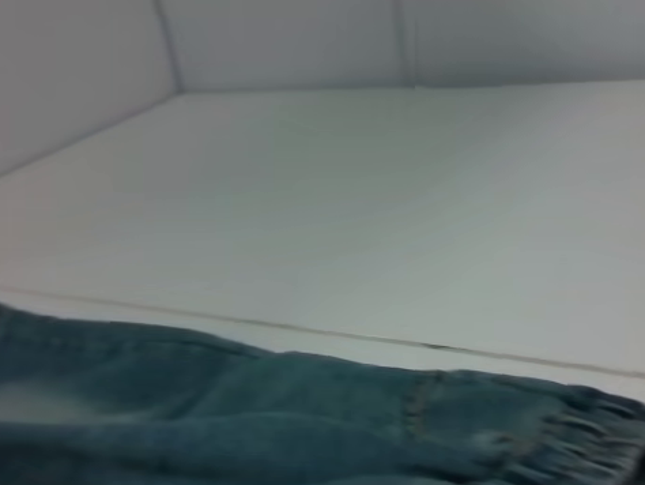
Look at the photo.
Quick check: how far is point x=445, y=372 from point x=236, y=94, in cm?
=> roughly 88.3 cm
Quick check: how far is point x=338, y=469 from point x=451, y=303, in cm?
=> roughly 21.7 cm
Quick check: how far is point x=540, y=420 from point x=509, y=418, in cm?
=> roughly 1.5 cm
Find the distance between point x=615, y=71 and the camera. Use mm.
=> About 937 mm from the camera.
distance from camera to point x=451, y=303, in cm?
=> That's 54.1 cm.
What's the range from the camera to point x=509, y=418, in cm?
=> Somewhere near 37.4 cm.
